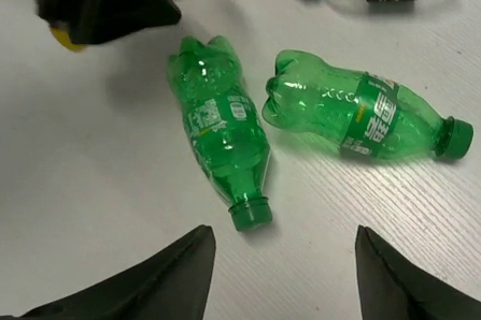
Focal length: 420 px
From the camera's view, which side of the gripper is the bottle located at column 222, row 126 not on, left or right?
Right
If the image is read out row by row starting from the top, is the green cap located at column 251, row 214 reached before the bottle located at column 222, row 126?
No
